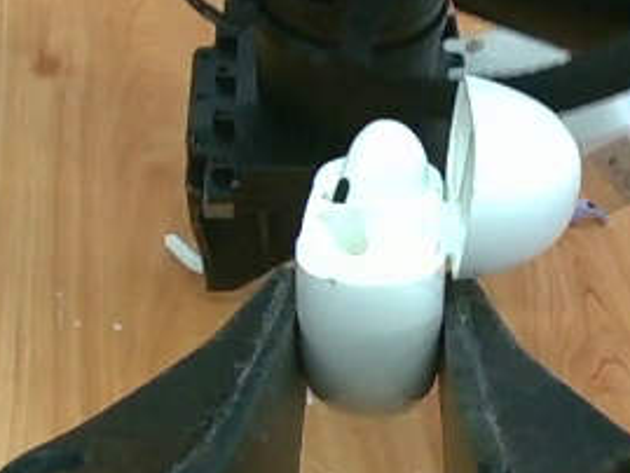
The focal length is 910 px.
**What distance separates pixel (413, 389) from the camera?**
12.6 cm

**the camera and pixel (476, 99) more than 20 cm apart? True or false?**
False

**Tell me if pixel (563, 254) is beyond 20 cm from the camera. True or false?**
True

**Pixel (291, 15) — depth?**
24.7 cm

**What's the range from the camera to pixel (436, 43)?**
26.6 cm

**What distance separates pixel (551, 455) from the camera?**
7.7 cm

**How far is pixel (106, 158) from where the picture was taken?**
41.3 cm

